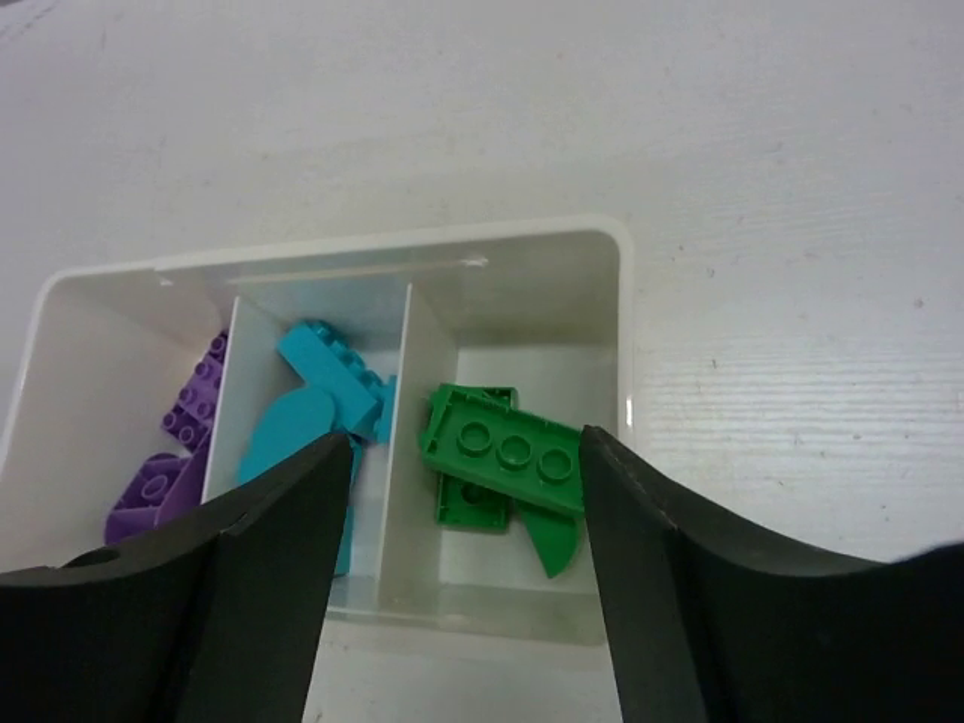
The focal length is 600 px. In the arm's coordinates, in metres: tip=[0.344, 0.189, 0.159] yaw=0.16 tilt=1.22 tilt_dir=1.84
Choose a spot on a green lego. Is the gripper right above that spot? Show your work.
Green lego: pixel (506, 451)
Going straight down, the gripper lands at: (536, 484)
Offset right in the image ≈ -0.011 m
Offset up in the image ≈ 0.013 m
Image right, in the arm's axes = (cos(yaw), sin(yaw)) = (cos(0.16), sin(0.16)) = (0.987, 0.159)
Image up, in the arm's axes = (-sin(yaw), cos(yaw)) = (-0.159, 0.987)
Move = offset right * image right + offset up * image up = -0.011 * (0.987, 0.159) + 0.013 * (-0.159, 0.987) = (-0.013, 0.011) m
Target = tip + move = (0.344, 0.189) + (-0.013, 0.011) = (0.331, 0.200) m
Length of the move = sqrt((-0.013)^2 + 0.011^2) = 0.017 m
Lined up (within 0.02 m)? 0.017 < 0.02, so yes
